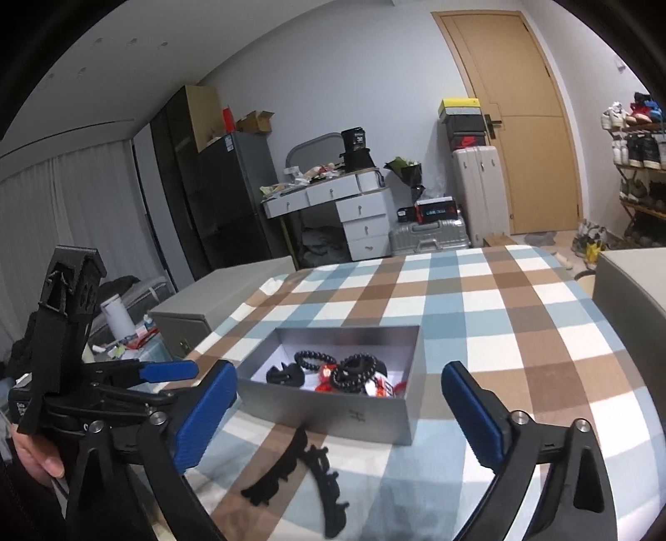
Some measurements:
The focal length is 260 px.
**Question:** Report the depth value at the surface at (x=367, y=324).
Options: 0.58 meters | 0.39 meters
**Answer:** 0.39 meters

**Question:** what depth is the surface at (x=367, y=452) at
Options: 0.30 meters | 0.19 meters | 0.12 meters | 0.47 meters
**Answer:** 0.19 meters

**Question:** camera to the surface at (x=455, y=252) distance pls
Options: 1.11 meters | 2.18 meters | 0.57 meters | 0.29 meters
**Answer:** 0.57 meters

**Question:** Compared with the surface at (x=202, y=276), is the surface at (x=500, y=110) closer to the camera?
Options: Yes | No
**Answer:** Yes

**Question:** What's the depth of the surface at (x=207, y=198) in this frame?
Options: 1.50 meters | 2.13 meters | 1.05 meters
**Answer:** 2.13 meters

